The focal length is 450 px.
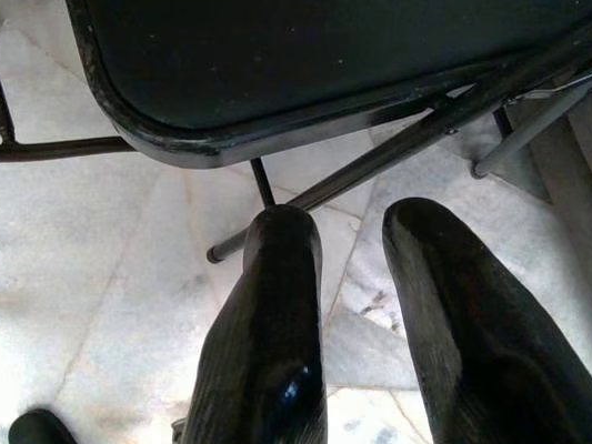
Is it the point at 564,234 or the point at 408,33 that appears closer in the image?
the point at 408,33

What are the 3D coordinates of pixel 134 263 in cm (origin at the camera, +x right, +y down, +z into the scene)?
(-24.2, 6.3, 67.1)

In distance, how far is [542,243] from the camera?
713 mm

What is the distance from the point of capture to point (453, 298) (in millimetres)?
66

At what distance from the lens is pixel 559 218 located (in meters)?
0.719

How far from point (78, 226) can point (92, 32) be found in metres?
0.459

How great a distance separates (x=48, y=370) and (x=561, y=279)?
2.621 ft

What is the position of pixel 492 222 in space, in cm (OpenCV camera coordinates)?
(32.0, 0.1, 71.4)

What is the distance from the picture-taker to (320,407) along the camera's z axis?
65mm

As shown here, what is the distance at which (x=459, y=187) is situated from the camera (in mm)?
720

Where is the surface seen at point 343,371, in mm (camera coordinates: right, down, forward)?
(72, 226, 671)

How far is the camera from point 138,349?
0.654 metres

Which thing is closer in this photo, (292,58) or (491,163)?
(292,58)

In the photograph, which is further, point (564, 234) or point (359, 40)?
point (564, 234)

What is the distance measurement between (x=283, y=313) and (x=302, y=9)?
0.276m

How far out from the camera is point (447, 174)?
0.721 metres

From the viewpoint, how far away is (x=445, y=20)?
0.303m

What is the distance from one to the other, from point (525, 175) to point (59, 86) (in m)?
0.765

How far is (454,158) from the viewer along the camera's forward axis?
72.5 centimetres

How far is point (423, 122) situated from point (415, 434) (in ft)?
1.694

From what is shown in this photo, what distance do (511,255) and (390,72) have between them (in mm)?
526
